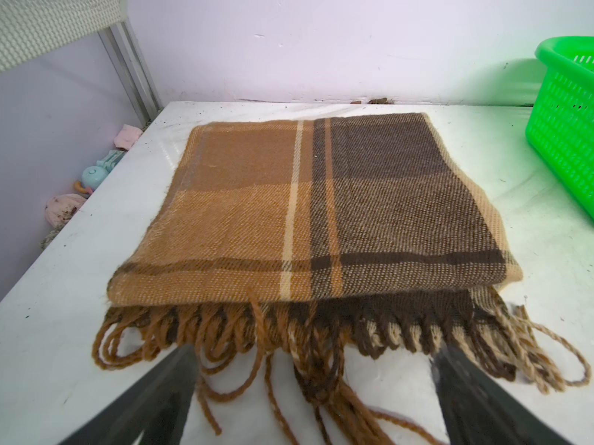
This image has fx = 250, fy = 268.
**Please estimate the fingertips' distance from the brown checked scarf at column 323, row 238. Give it in millimeters. Tell me briefly.**
About 88 mm.

